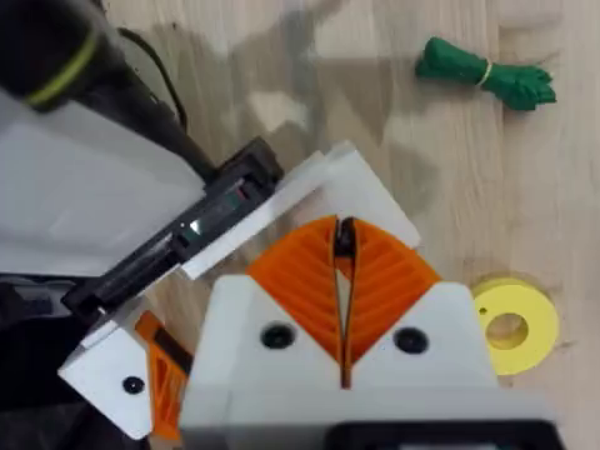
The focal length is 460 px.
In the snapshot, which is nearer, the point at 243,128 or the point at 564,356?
the point at 243,128

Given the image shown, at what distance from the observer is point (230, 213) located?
0.184 m

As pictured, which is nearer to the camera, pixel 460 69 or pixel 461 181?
pixel 460 69

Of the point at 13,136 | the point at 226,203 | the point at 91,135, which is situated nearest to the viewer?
the point at 13,136

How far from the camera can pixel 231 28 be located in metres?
0.341

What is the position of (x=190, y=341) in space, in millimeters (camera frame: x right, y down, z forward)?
(-99, 106, 425)

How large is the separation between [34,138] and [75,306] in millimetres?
105

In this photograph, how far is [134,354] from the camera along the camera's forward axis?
0.723ft

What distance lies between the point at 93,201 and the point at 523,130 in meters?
0.324

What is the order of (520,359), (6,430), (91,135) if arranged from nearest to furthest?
(91,135), (520,359), (6,430)

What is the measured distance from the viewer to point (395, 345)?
0.132 meters

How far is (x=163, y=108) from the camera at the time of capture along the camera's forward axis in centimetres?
19.6

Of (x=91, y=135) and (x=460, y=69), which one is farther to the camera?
(x=460, y=69)

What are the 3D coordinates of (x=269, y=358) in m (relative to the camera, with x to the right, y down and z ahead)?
(-0.009, 0.038, 0.132)

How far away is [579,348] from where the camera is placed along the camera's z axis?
404 mm

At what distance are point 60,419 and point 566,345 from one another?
1.630 meters

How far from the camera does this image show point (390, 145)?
14.16 inches

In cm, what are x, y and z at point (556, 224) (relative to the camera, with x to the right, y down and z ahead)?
(21.6, 0.0, 37.2)

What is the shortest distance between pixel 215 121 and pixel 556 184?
28.1 cm

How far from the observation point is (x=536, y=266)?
15.11 inches

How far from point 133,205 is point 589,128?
349mm

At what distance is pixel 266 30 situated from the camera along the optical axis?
340 millimetres

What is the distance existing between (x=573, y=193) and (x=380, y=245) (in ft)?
0.896
